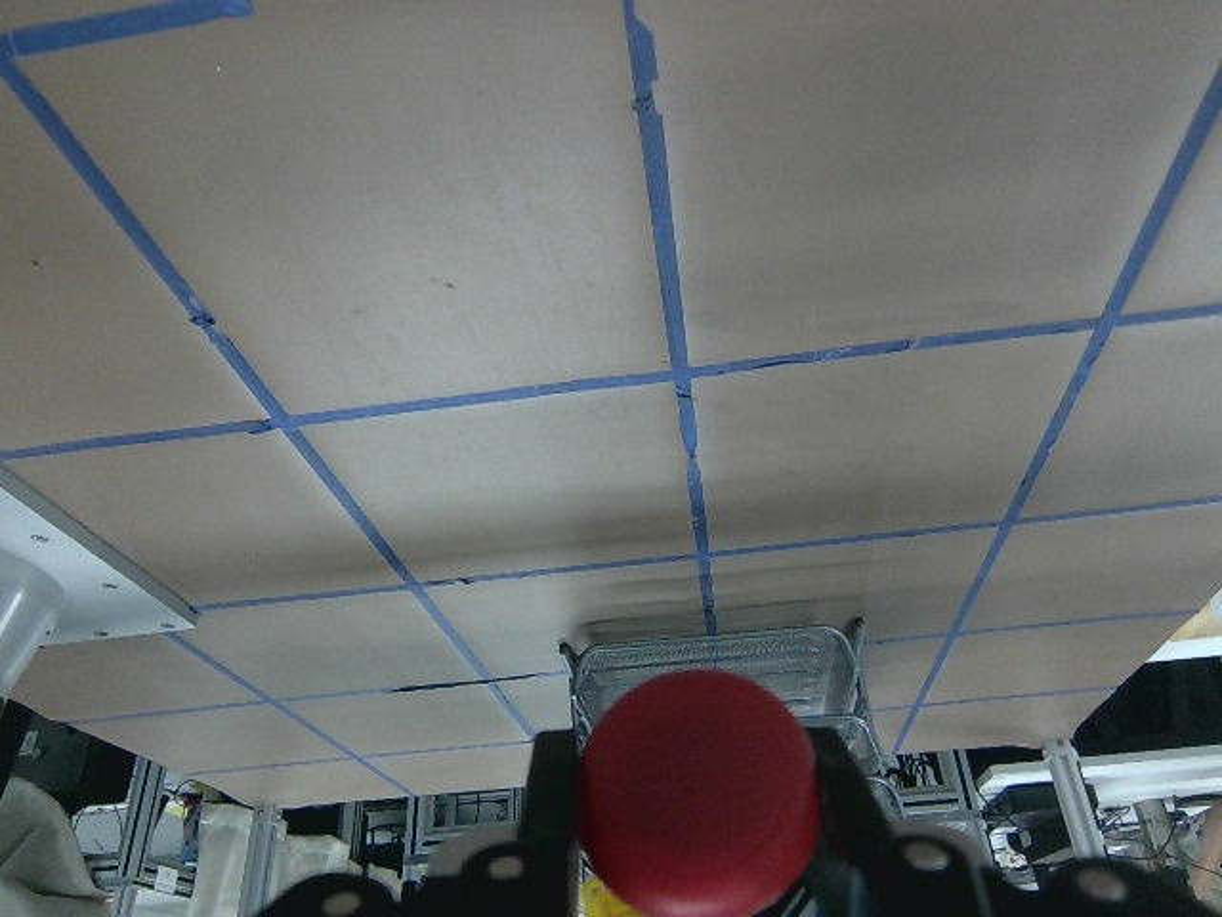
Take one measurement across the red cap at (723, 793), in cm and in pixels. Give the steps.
Physical span ≈ 3.5 cm
Endpoints: (581, 793), (816, 793)
Apparent span = 816 - 581 = 235 px
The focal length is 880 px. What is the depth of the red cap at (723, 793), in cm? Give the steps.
Depth = focal length * physical span / apparent span = 880 * 3.5 / 235 = 13.1 cm
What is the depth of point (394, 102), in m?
0.36
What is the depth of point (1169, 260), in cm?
45.4
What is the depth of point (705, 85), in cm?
35.8
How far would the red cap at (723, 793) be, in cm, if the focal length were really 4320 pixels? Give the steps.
Depth = focal length * physical span / apparent span = 4320 * 3.5 / 235 = 64.3 cm
